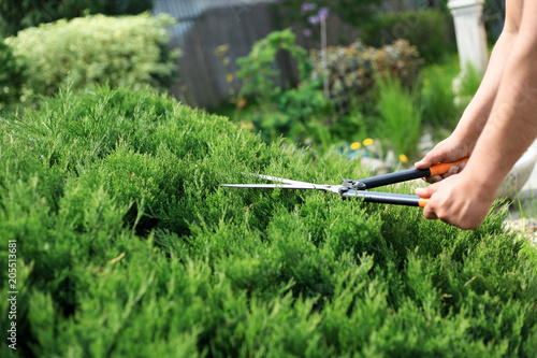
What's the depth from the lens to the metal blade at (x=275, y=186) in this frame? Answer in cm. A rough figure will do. About 138 centimeters.
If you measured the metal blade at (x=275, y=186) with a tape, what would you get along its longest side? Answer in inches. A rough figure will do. About 8 inches.
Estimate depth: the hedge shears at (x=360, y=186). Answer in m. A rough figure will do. About 1.41 meters.
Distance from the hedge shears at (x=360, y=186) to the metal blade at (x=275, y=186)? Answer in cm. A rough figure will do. About 18 centimeters.
